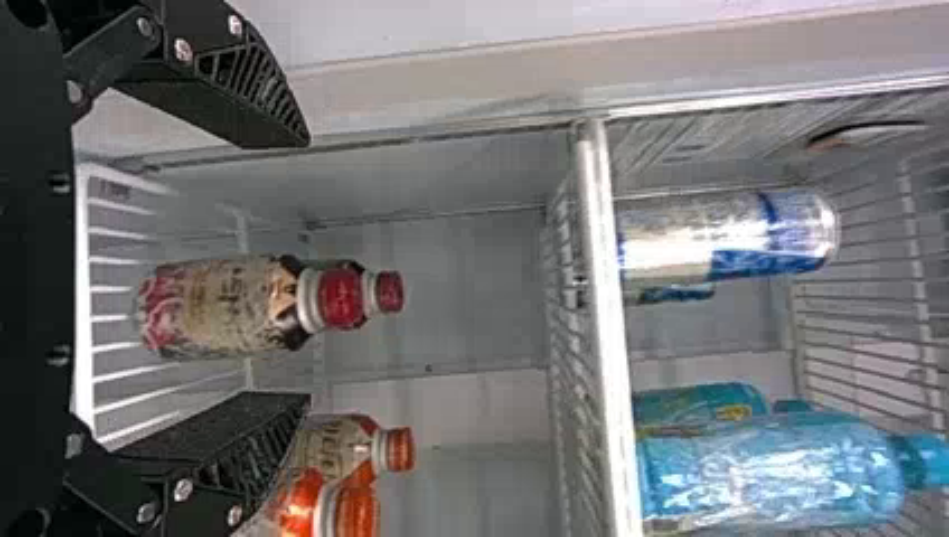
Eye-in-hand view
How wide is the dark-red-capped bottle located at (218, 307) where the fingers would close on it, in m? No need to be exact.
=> 0.06 metres.
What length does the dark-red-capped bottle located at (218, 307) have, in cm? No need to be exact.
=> 14 centimetres.
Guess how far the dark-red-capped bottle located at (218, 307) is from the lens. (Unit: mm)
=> 285 millimetres.
